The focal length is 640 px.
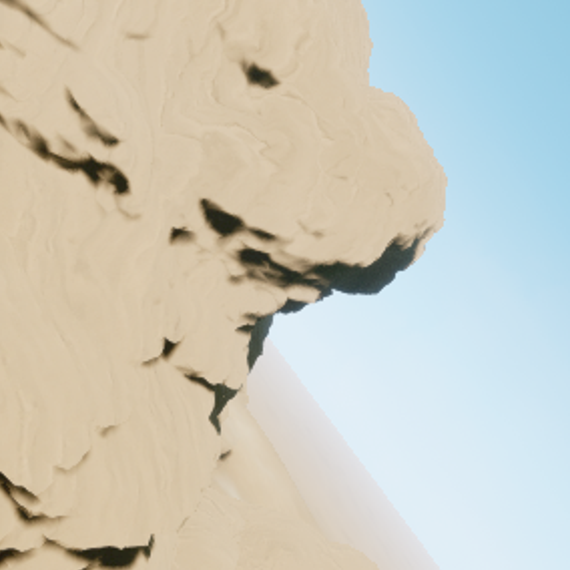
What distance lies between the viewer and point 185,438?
1399 inches

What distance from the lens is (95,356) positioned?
31.8 m

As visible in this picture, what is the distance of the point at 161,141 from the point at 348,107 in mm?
12633

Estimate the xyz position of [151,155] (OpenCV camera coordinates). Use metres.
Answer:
(-6.97, -6.70, 34.98)

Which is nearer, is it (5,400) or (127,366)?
(5,400)

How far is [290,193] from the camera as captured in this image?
37.1m

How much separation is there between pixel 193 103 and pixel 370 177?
11354 millimetres

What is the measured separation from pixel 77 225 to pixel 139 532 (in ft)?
52.1

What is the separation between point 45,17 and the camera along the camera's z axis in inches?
1269

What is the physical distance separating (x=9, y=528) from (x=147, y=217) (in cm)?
1635

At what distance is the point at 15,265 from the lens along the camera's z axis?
3144 centimetres

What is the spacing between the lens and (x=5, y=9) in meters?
31.2

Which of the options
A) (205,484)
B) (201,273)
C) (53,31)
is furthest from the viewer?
(205,484)

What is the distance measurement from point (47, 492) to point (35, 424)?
317 centimetres

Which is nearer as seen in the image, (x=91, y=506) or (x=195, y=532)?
(x=91, y=506)

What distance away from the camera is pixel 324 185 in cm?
3831

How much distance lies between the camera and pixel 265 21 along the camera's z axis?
40.0 meters

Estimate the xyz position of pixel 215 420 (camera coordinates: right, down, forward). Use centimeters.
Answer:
(-545, 1099, 5105)

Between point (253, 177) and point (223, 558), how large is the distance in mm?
34939

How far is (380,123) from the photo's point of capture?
43739 millimetres

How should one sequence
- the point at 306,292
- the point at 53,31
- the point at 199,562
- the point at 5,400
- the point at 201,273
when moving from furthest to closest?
1. the point at 199,562
2. the point at 306,292
3. the point at 201,273
4. the point at 53,31
5. the point at 5,400

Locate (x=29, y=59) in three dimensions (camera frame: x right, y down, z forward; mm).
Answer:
(-12160, -10659, 32328)

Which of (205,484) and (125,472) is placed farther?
(205,484)
